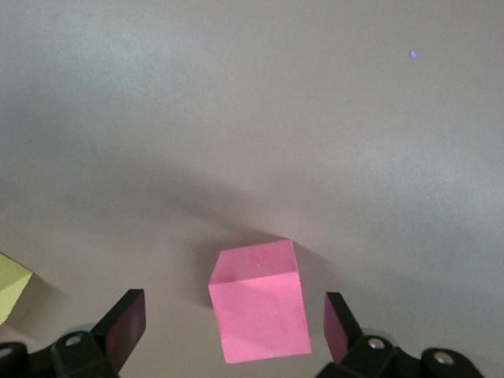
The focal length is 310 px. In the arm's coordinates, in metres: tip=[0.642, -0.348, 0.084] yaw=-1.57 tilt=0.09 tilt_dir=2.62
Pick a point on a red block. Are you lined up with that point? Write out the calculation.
Red block: pixel (260, 302)
Spot straight below the gripper: (241, 277)
Offset right in the picture: about 0.012 m
Offset up in the picture: about -0.016 m
Picture right, in the arm's axes = (cos(yaw), sin(yaw)) = (cos(-1.57), sin(-1.57)) = (0.001, -1.000)
Picture up, in the arm's axes = (-sin(yaw), cos(yaw)) = (1.000, 0.001)
Move = offset right * picture right + offset up * picture up = 0.012 * (0.001, -1.000) + (-0.016) * (1.000, 0.001) = (-0.016, -0.012) m
Goal = tip + move = (0.642, -0.348) + (-0.016, -0.012) = (0.626, -0.360) m
Distance to move = sqrt((-0.016)^2 + (-0.012)^2) = 0.02000 m
Lined up (within 0.02 m)? 0.02000 >= 0.02, so no
